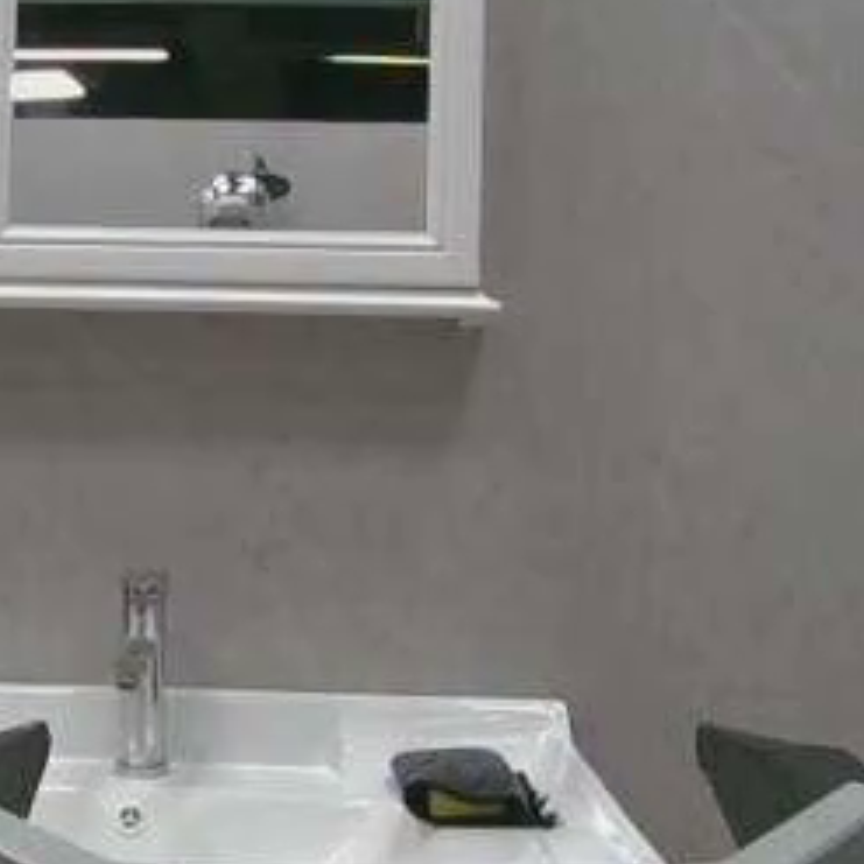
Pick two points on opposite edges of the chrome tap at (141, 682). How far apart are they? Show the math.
Real size ≈ 18.9 cm
Edges: (141, 571), (141, 774)
Size in pixels = 774 − 571 = 203 px
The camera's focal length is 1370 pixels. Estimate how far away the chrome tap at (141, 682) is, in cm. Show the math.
Distance = focal length × real size / size in pixels = 1370 × 18.9 / 203 = 127.6 cm
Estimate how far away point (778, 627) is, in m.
1.305
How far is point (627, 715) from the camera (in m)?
1.311
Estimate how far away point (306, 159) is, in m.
1.247
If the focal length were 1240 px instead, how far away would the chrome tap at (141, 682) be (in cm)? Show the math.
Distance = focal length × real size / size in pixels = 1240 × 18.9 / 203 = 115.4 cm
